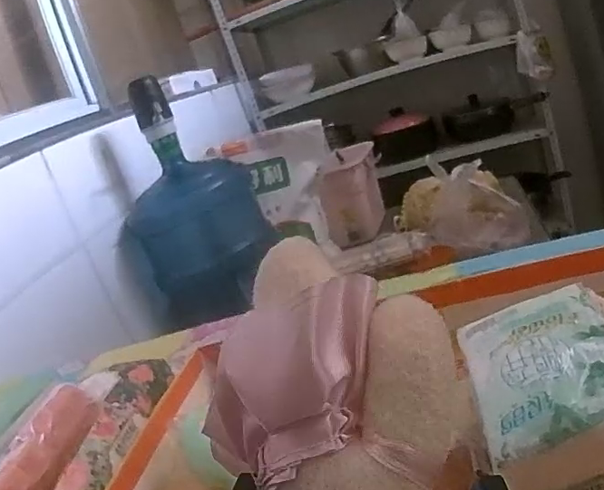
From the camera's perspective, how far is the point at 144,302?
1098mm

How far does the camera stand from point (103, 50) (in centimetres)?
146.5

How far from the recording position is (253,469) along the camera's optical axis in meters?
0.10

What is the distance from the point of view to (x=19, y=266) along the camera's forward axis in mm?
805

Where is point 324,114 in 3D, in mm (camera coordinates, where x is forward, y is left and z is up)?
(2153, -77, 512)

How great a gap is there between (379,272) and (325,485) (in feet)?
3.06

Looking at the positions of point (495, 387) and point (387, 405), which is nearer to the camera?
point (387, 405)

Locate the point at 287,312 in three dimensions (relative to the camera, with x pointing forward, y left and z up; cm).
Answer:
(10.6, 0.3, -1.3)

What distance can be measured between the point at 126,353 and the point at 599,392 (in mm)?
481

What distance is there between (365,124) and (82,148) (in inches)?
52.17

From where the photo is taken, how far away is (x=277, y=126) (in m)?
2.06

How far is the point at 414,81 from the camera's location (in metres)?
2.08

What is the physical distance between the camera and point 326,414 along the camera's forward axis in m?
0.09

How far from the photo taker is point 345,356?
96 mm

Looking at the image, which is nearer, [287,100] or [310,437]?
[310,437]

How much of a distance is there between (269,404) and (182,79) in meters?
1.59

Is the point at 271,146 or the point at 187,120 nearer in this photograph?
the point at 271,146

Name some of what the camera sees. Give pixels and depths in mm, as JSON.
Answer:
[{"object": "pink dress", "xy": [305, 376], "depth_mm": 96}, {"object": "tissue pack", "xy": [551, 384], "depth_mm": 154}]
